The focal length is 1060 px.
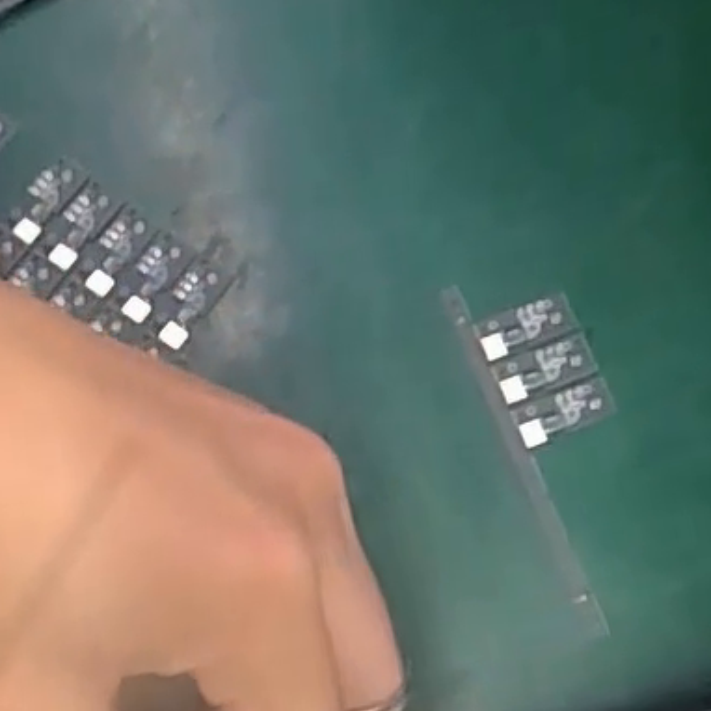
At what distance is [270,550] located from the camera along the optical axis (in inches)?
6.52

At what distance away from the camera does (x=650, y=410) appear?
279 millimetres

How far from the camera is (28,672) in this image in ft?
0.562

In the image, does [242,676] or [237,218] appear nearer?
[242,676]

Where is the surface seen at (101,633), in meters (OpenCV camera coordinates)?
(-0.041, 0.045, 0.168)

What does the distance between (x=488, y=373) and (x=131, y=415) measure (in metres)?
0.123

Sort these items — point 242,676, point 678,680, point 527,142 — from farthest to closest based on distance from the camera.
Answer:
1. point 527,142
2. point 678,680
3. point 242,676

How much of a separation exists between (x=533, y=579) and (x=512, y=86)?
0.446 feet

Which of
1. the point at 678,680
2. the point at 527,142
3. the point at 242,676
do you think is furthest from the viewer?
the point at 527,142

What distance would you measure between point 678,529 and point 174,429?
0.501ft

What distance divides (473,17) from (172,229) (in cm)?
10.6

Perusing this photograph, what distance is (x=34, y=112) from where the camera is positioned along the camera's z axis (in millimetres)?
286

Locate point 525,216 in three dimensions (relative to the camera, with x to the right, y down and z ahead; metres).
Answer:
(0.046, -0.037, 0.290)

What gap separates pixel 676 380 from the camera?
283mm

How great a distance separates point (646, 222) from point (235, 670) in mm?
181

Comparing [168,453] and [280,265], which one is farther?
[280,265]

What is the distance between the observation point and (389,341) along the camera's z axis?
0.912ft

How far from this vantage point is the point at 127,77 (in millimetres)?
290

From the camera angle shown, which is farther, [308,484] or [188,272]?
[188,272]

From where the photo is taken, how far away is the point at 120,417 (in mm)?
176

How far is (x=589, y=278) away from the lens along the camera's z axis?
0.937 feet

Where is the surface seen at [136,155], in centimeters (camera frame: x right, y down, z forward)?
(-5.9, -5.4, 28.5)
